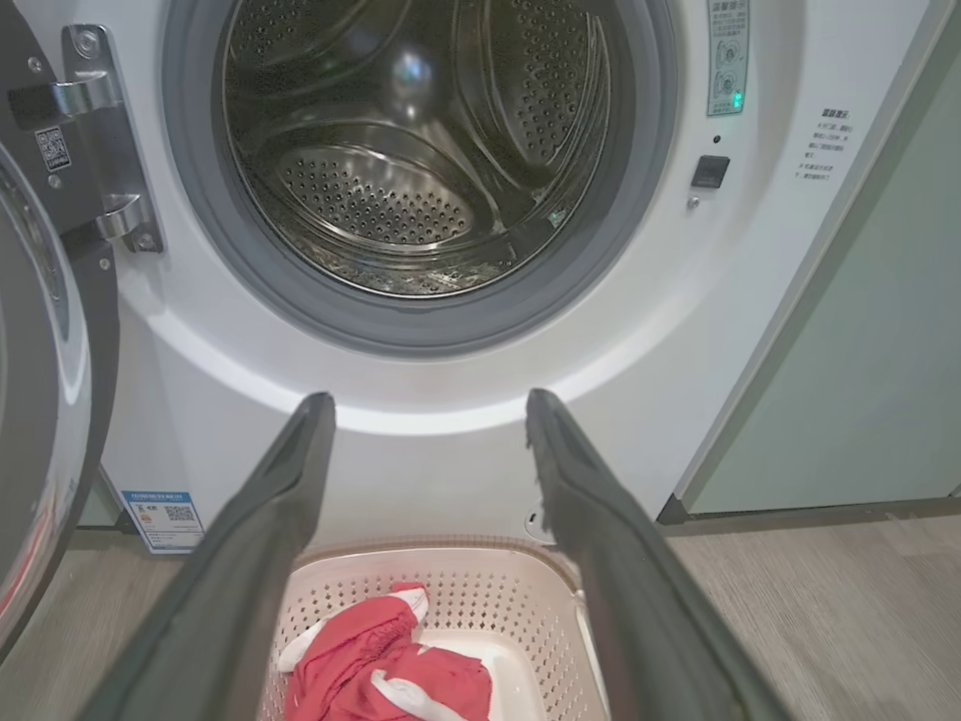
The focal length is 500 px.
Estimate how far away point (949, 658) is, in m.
0.552
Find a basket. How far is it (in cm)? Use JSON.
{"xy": [507, 619], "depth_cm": 52.3}
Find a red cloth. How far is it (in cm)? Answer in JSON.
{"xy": [359, 647], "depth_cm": 41.8}
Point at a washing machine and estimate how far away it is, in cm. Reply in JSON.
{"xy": [186, 211], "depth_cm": 34.5}
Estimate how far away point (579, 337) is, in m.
0.440
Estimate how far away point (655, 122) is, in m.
0.330
